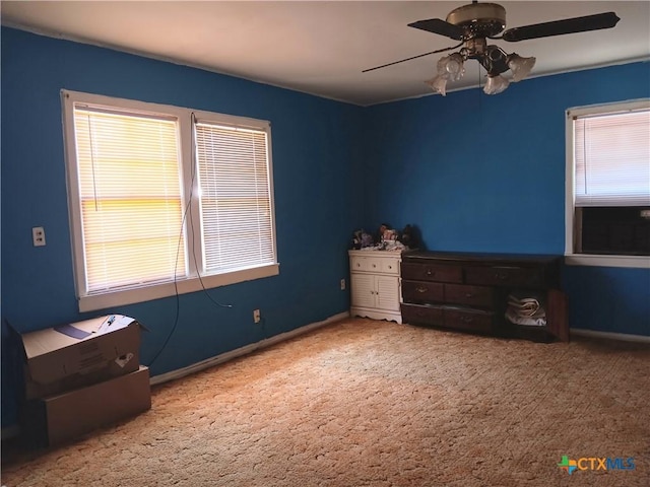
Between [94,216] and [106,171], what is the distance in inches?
12.3

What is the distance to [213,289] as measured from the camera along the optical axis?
160 inches

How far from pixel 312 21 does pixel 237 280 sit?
2171 mm

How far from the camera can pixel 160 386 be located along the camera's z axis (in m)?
3.62

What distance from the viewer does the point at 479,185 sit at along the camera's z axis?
16.6ft

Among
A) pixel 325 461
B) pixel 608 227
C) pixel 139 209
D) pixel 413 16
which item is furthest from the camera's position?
pixel 608 227

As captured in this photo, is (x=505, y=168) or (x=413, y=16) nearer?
(x=413, y=16)

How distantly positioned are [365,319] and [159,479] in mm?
3274

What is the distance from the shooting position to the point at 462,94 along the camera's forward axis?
5.09 meters

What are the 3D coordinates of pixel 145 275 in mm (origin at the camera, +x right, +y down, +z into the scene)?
(-1293, 231, 3615)

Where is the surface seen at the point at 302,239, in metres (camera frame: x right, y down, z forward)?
(-0.23, -0.04, 4.97)

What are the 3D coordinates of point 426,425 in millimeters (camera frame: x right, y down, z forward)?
(577, 1041, 2861)

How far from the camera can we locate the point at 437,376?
3619 millimetres

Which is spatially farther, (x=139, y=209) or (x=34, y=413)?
(x=139, y=209)

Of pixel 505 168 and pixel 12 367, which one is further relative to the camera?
pixel 505 168

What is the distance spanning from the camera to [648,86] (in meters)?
4.13

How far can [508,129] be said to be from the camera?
4.82 meters

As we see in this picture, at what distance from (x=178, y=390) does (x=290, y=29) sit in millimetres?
2541

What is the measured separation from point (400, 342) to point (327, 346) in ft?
2.16

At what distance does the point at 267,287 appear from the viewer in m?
4.56

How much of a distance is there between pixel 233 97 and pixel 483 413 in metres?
3.09

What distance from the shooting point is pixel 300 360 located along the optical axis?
13.4 feet

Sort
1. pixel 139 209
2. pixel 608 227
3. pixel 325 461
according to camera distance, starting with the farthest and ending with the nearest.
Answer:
pixel 608 227
pixel 139 209
pixel 325 461
